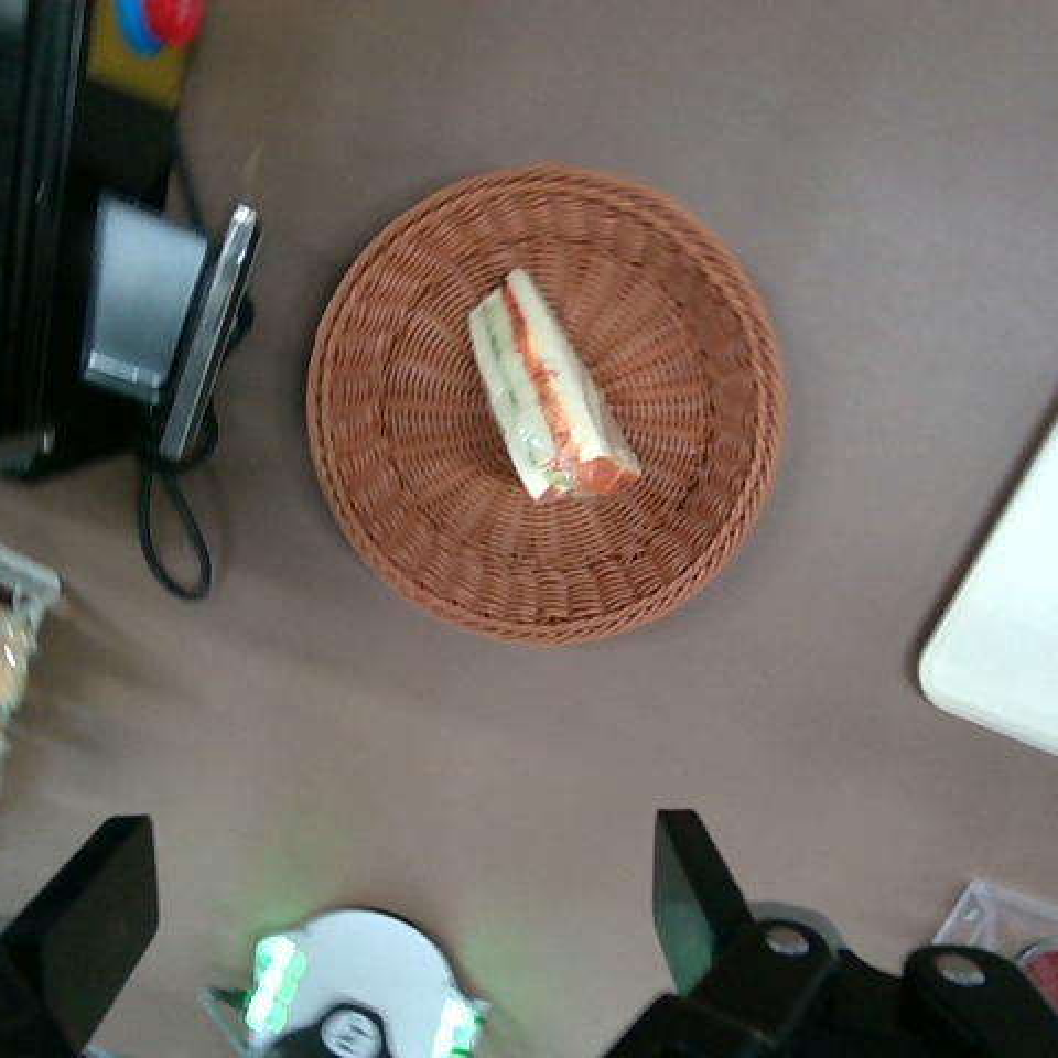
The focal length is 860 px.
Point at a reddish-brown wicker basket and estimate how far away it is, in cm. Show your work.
Location: (666, 320)
Opposite edges: (378, 238), (713, 573)
Size in pixels = √((713 − 378)² + (573 − 238)²) = 474 px
Actual size ≈ 29.1 cm
Distance = focal length × actual size / size in pixels = 860 × 29.1 / 474 = 52.8 cm
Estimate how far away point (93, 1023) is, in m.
0.12
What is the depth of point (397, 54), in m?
0.53
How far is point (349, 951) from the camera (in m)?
0.71
